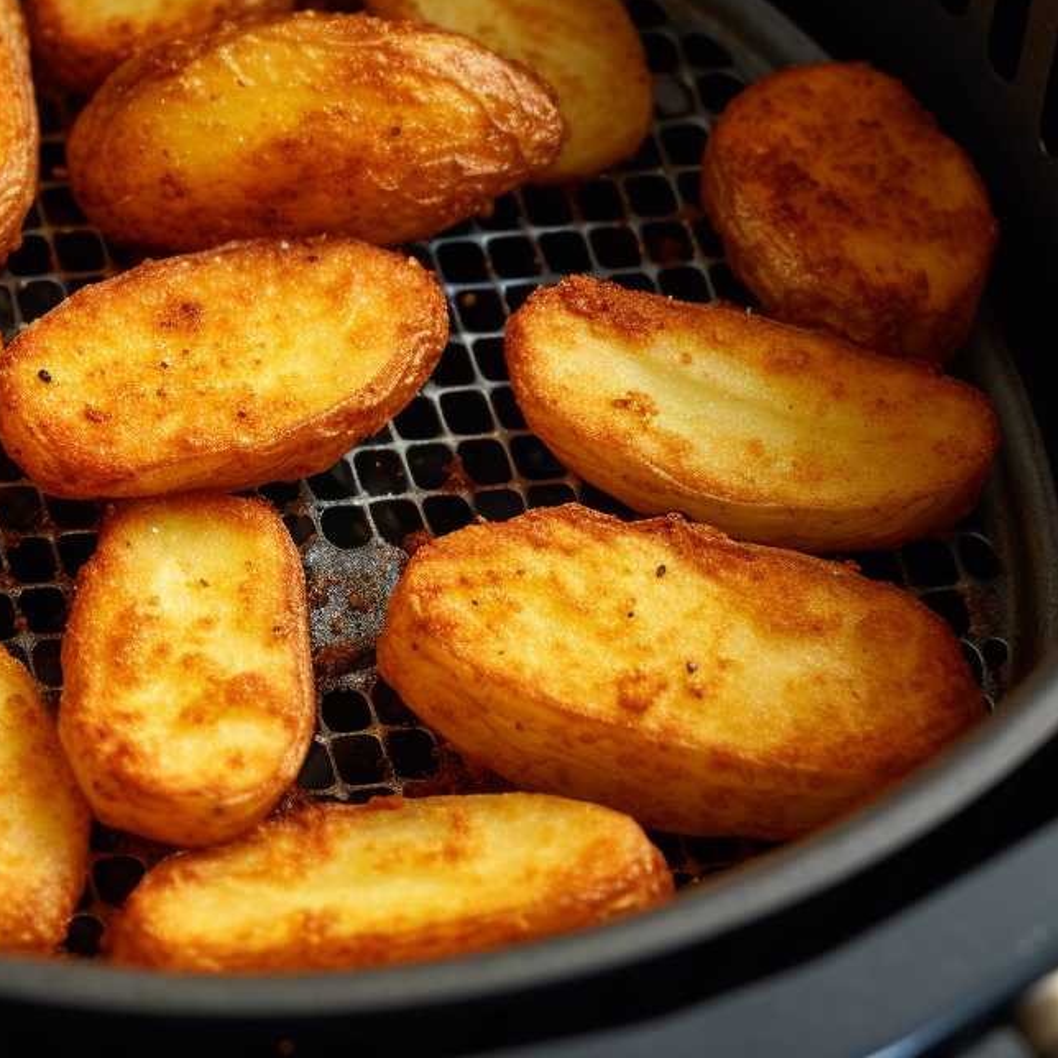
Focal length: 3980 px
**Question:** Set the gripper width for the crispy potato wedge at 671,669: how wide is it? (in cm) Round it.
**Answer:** 4

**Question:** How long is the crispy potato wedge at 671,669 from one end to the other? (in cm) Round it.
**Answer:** 7

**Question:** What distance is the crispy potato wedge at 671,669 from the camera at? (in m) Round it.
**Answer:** 0.48

